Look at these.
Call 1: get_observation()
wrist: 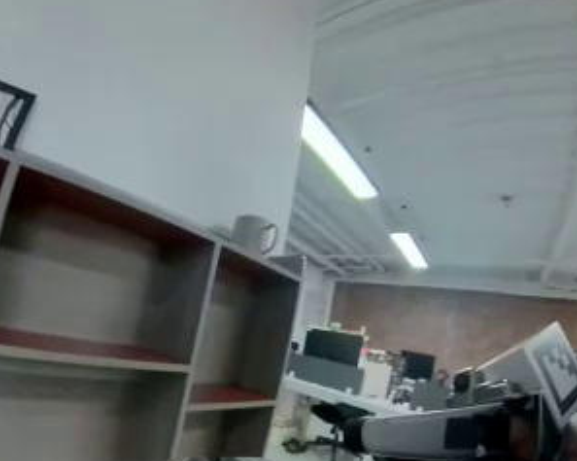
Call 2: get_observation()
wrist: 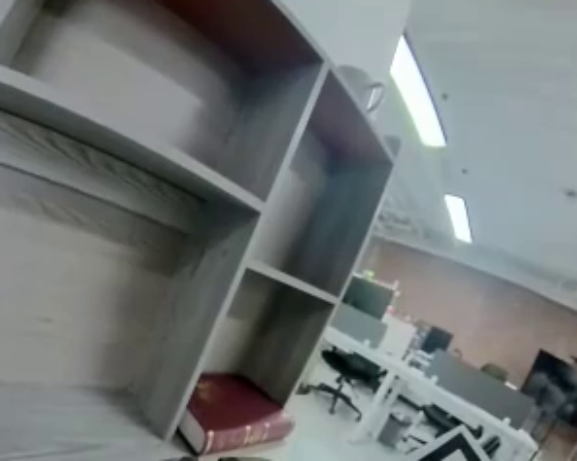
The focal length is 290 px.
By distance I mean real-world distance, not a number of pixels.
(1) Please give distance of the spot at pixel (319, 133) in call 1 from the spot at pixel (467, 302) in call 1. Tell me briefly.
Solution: Best guess: 430.6 cm.
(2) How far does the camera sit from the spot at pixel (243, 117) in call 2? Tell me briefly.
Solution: Somewhere near 44.0 cm.
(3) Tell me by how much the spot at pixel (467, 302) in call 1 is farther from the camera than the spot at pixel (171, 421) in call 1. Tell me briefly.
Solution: Looks like 441.3 cm.
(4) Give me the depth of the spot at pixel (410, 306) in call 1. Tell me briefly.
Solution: About 516.3 cm from the camera.
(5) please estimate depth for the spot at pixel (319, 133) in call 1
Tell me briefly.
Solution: Close to 201.2 cm.
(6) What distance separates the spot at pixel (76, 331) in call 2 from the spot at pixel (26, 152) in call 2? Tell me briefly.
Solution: Straight line: 23.8 cm.
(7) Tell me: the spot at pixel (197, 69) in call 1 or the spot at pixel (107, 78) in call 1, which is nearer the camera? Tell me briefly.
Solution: The spot at pixel (107, 78) in call 1, it seems.
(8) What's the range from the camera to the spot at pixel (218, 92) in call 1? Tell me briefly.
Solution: About 69.3 cm.
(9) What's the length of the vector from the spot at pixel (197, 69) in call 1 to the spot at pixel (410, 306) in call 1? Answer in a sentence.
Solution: It comes to 535.8 cm.
